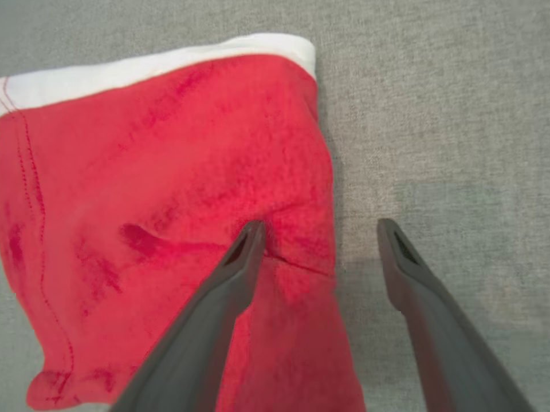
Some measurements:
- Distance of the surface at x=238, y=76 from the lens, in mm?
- approximately 121 millimeters
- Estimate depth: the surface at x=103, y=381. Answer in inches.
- approximately 6 inches
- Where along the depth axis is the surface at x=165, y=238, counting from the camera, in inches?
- approximately 5 inches
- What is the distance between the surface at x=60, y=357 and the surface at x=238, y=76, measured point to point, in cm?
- approximately 19 centimeters
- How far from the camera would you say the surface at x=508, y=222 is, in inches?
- approximately 4 inches
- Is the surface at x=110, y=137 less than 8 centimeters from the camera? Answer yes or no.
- no
